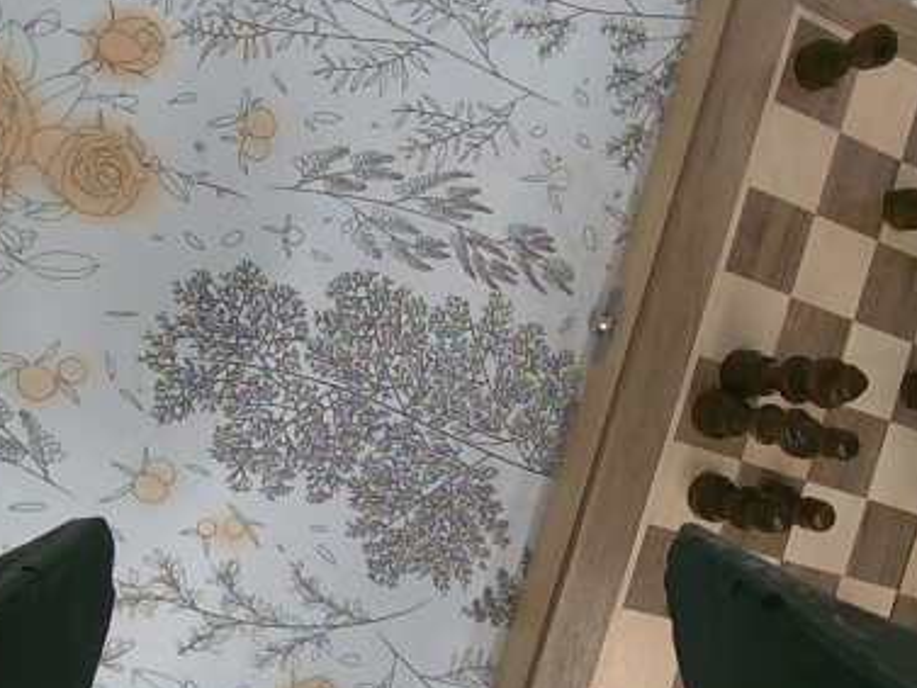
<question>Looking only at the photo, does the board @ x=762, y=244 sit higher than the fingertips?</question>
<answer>yes</answer>
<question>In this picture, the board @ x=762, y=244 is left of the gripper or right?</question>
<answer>right</answer>
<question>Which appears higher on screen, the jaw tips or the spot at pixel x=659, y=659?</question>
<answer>the jaw tips</answer>
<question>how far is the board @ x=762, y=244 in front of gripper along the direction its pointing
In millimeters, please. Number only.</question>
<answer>181</answer>
